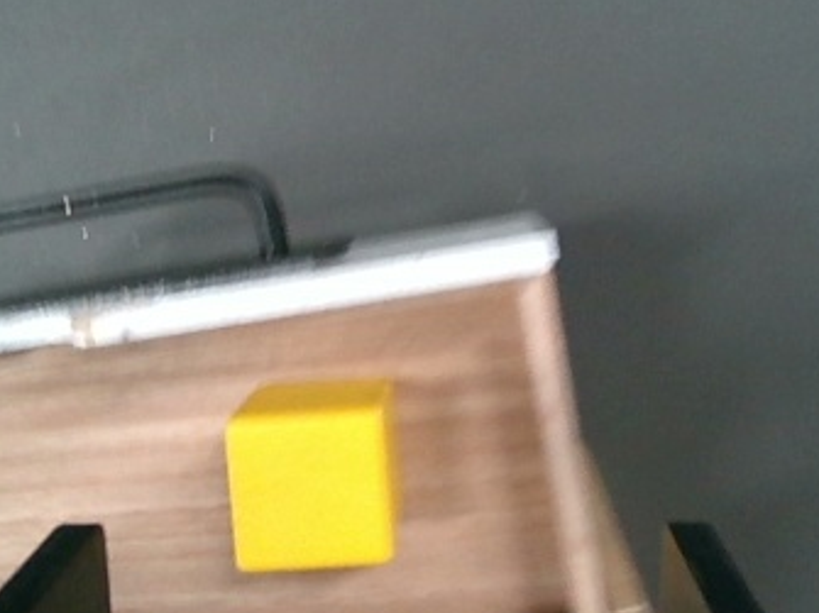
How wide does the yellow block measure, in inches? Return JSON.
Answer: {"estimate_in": 2.1}
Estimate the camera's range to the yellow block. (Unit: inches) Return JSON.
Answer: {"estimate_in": 11.6}
